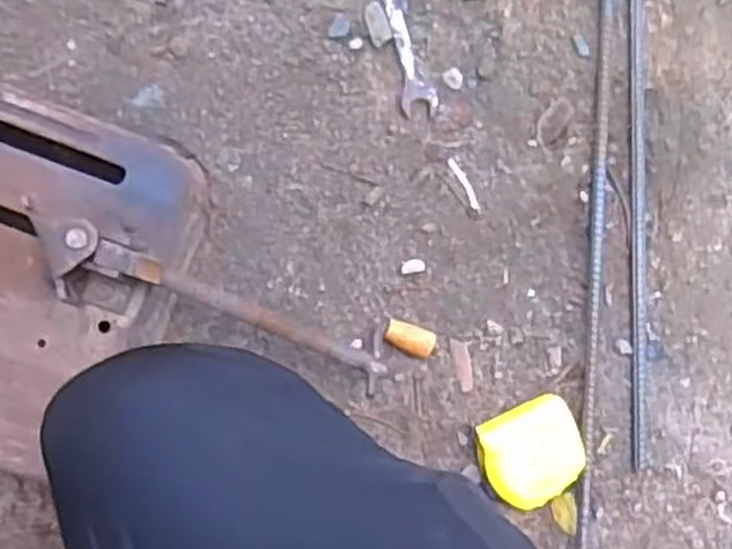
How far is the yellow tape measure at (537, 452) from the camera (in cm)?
72.5
